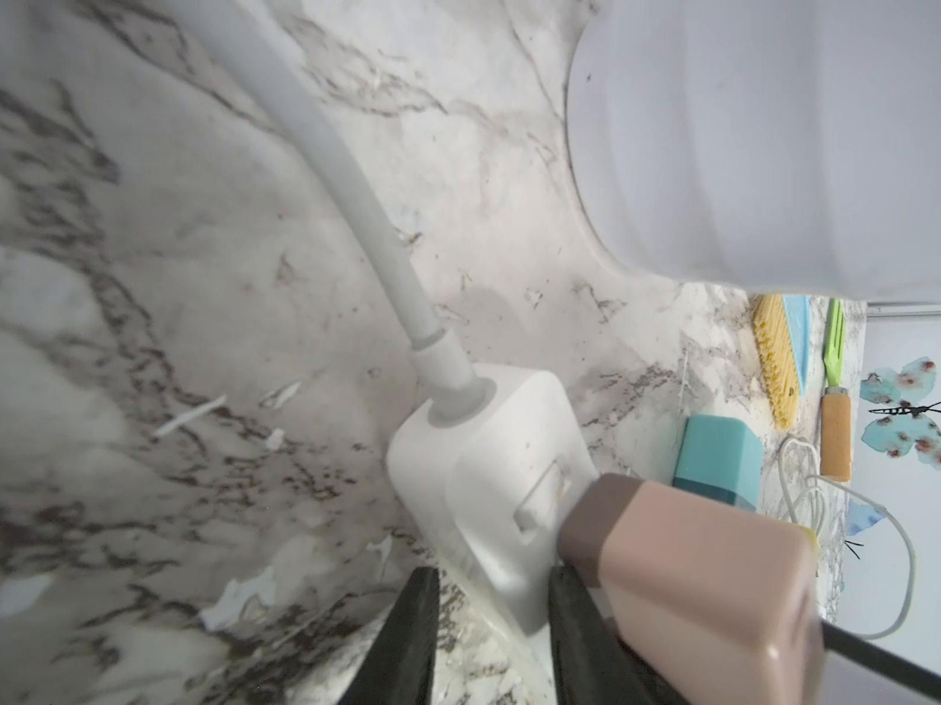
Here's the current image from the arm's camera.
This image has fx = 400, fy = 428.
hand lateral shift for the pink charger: 0.040 m to the right
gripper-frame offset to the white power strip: 0.000 m to the left, 0.035 m up and 0.001 m back
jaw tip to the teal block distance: 0.140 m
